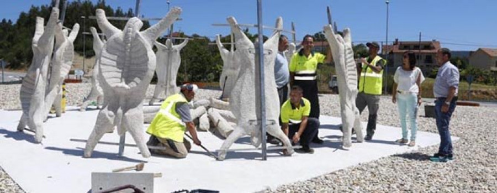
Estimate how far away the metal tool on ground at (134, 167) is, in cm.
519.7
